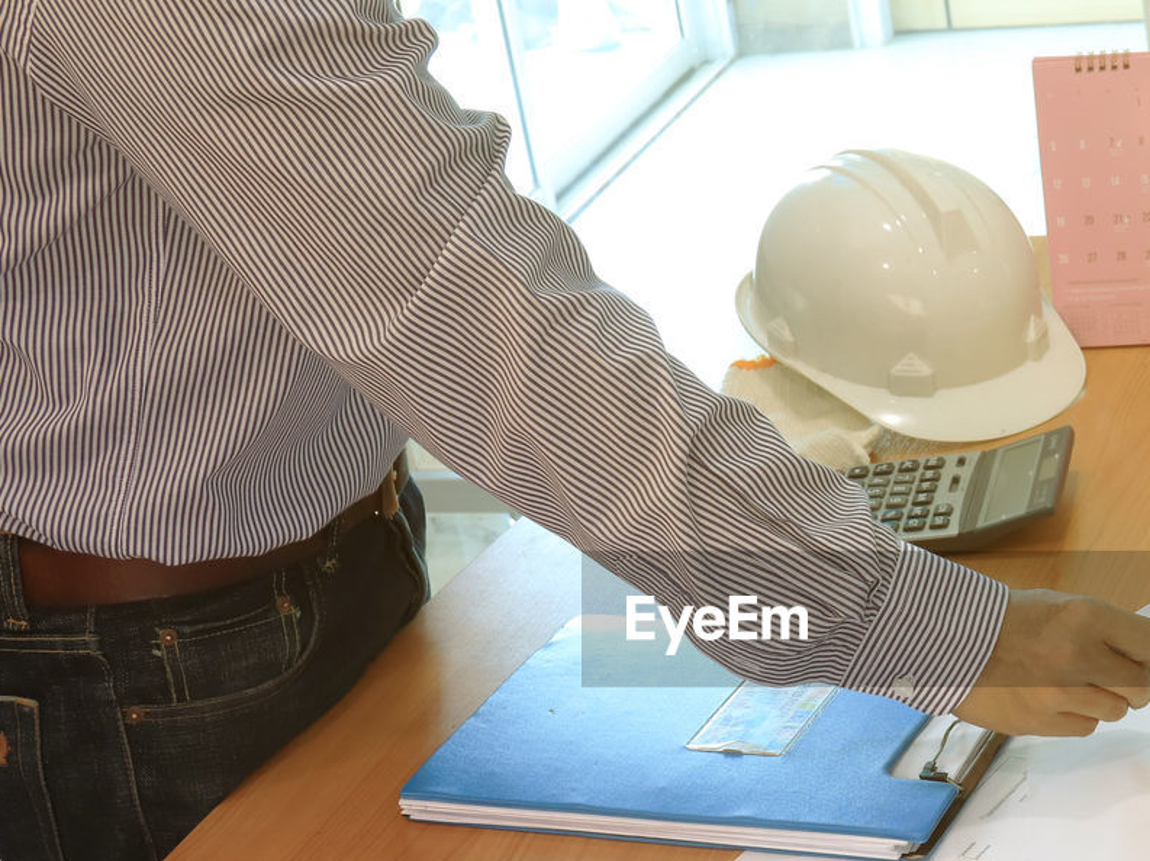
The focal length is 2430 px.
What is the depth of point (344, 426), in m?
1.623
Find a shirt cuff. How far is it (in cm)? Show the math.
Pixel: (931, 634)
Edge pixels: (891, 696), (968, 568)
Span in the image = sqrt((968 - 891)**2 + (696 - 568)**2) = 149 px
True span ~ 8.7 cm
Depth = focal length * true span / span in the image = 2430 * 8.7 / 149 = 141.9 cm
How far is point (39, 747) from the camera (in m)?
1.607
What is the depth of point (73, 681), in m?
1.590
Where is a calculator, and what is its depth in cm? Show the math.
Pixel: (968, 490)
Edge pixels: (873, 509), (1065, 471)
Span in the image = sqrt((1065 - 873)**2 + (509 - 471)**2) = 196 px
True span ~ 13.7 cm
Depth = focal length * true span / span in the image = 2430 * 13.7 / 196 = 169.9 cm
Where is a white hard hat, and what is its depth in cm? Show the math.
Pixel: (908, 299)
Edge pixels: (772, 210), (1069, 403)
Span in the image = sqrt((1069 - 772)**2 + (403 - 210)**2) = 354 px
True span ~ 27.2 cm
Depth = focal length * true span / span in the image = 2430 * 27.2 / 354 = 186.7 cm
